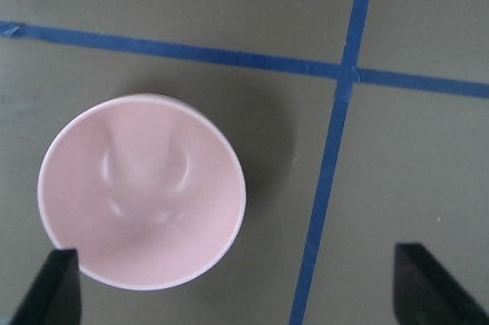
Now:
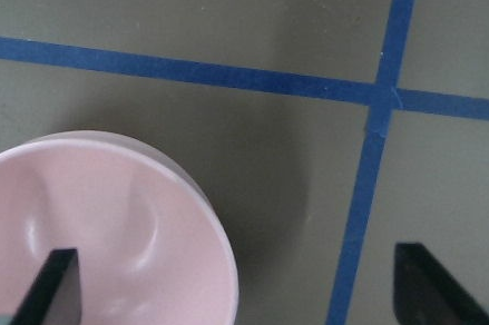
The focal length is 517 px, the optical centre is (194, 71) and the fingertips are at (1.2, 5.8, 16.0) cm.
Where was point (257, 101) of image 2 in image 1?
[259, 76]
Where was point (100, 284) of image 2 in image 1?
[150, 203]
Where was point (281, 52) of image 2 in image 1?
[275, 42]
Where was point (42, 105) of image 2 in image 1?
[110, 79]
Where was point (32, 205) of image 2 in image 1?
[106, 148]
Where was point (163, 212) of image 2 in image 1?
[193, 152]
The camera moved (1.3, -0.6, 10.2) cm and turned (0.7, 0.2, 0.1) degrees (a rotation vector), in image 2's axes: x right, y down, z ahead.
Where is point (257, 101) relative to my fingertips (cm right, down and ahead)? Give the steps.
In image 1: (259, 76)
Lens distortion: small
Corrected for the turn = (259, 76) rotated by (-0.7, -0.2, -0.1) degrees = (257, 82)
Shift in y = 82 - 101 = -19 px
Pixels from centre = 82 - 71 = 11 px
Depth = (focal length · move down - pixels from centre · move ahead) / shift = (517 · (-0.6) - 11 · 10.2) / (-19) = (-310.2 - 112.2) / (-19) = -422.4 / (-19) = 22.2 cm
Right of the camera = (x - centre x) · depth / focal length = (257 - 194) · 22.2 / 517 = 2.7 cm
Down from the camera = (y - centre y) · depth / focal length = (101 - 71) · 22.2 / 517 = 1.3 cm
Offset = (right, down, depth) - fingertips = (2.7, 1.3, 22.2) - (1.2, 5.8, 16.0) = (1.5, -4.5, 6.2) cm
Between the fingers? no
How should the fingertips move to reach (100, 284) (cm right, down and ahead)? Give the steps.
In image 1: (150, 203)
Lens distortion: small
Corrected for the turn = (150, 203) rotated by (-0.7, -0.2, -0.1) degrees = (148, 210)
Shift in y = 210 - 284 = -74 px
Pixels from centre = 210 - 71 = 139 px
Depth = (focal length · move down - pixels from centre · move ahead) / shift = (517 · (-0.6) - 139 · 10.2) / (-74) = (-310.2 - 1417.8) / (-74) = -1728 / (-74) = 23.4 cm
Right of the camera = (x - centre x) · depth / focal length = (100 - 194) · 23.4 / 517 = -4.3 cm
Down from the camera = (y - centre y) · depth / focal length = (284 - 71) · 23.4 / 517 = 9.6 cm
Offset = (right, down, depth) - fingertips = (-4.3, 9.6, 23.4) - (1.2, 5.8, 16.0) = (-5.5, 3.8, 7.4) cm
Between the fingers? no
